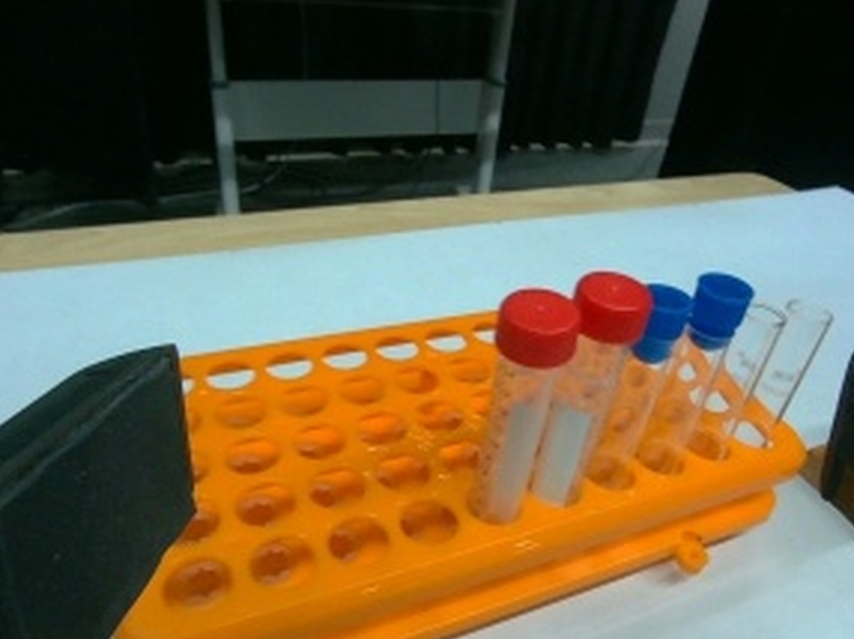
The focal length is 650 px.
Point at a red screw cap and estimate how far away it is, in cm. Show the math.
Position in the image: (538, 320)
Edges: (497, 329), (577, 329)
Size in pixels = 577 - 497 = 80 px
Actual size ~ 1.9 cm
Distance from the camera = focal length * actual size / size in pixels = 650 * 1.9 / 80 = 15.4 cm
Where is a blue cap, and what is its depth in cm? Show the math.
Position in the image: (724, 294)
Edges: (697, 345), (732, 275)
Size in pixels = sqrt((732 - 697)**2 + (345 - 275)**2) = 78 px
Actual size ~ 2.4 cm
Distance from the camera = focal length * actual size / size in pixels = 650 * 2.4 / 78 = 20.0 cm
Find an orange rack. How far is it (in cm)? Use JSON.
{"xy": [332, 565], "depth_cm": 18.5}
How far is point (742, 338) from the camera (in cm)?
21.5
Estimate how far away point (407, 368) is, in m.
0.263
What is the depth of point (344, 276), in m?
0.414
